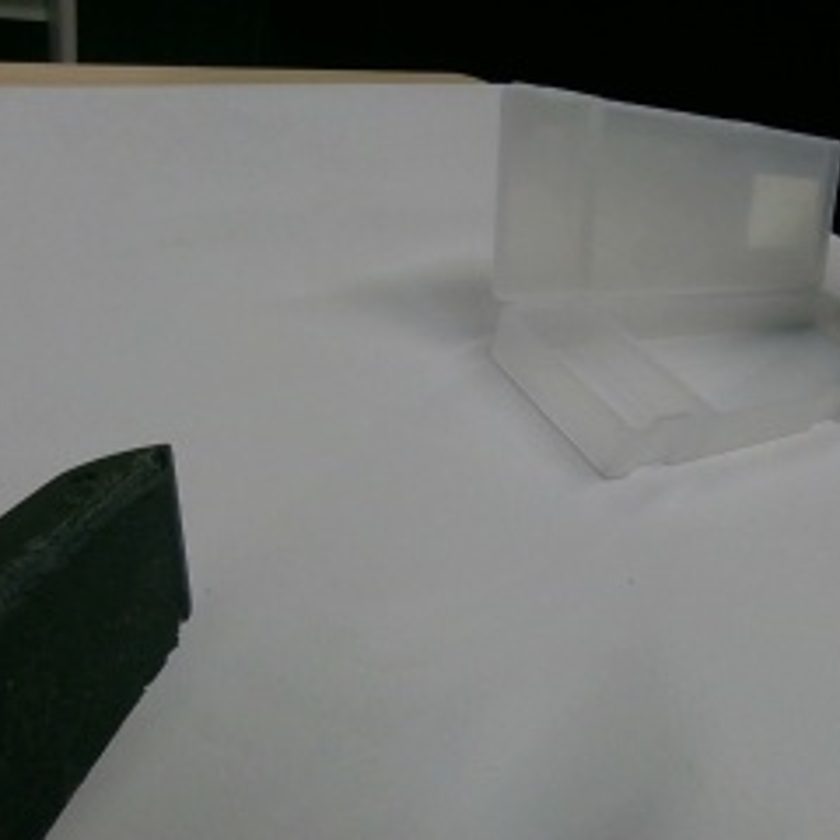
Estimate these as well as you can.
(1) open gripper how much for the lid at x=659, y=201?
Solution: 7.2 cm
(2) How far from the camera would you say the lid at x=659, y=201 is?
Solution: 31.5 cm
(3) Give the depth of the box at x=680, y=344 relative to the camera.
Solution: 33.6 cm
